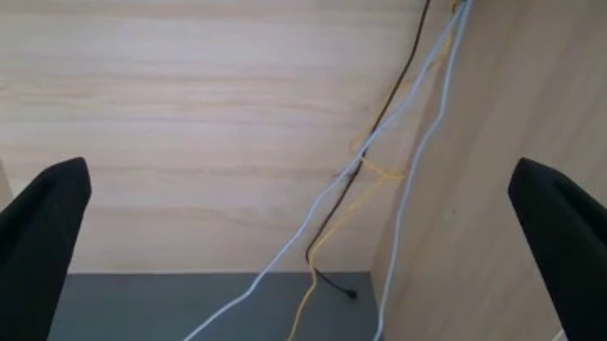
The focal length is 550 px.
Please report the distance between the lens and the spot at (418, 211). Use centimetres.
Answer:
I'd estimate 108.9 centimetres.
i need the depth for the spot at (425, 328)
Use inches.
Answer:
Estimated at 41.5 inches.
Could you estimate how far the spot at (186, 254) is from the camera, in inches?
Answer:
50.3 inches or so.
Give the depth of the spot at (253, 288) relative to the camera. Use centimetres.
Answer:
Close to 130.8 centimetres.
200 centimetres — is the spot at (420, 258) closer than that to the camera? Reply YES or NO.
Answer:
YES
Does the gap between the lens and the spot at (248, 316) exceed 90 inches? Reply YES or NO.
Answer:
NO
